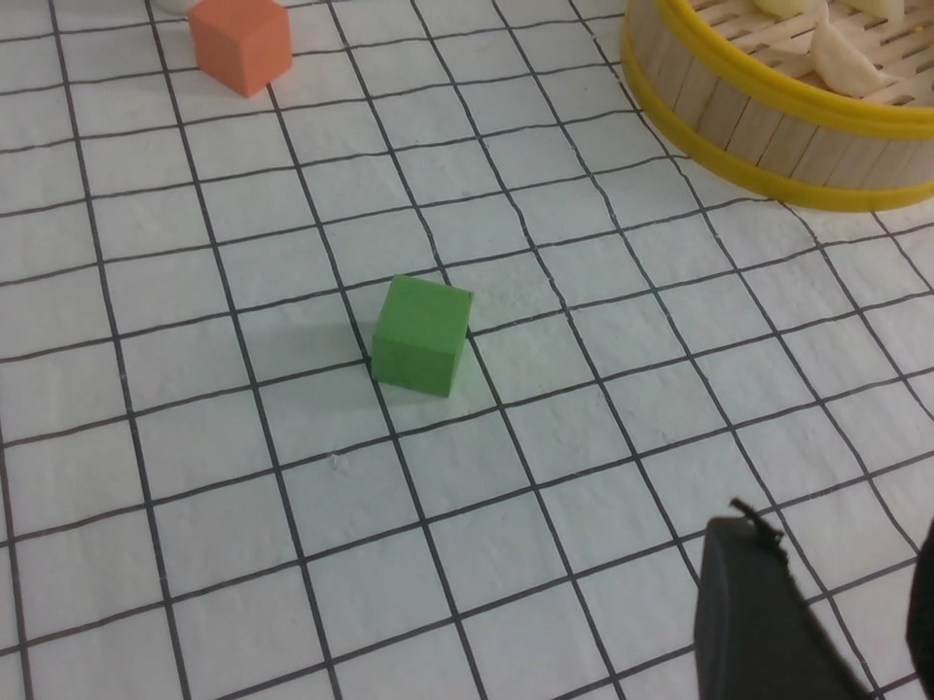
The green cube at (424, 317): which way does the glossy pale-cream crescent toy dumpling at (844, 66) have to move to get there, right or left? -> left
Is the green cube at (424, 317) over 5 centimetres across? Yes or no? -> no
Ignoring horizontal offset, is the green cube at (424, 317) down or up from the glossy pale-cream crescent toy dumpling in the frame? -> down
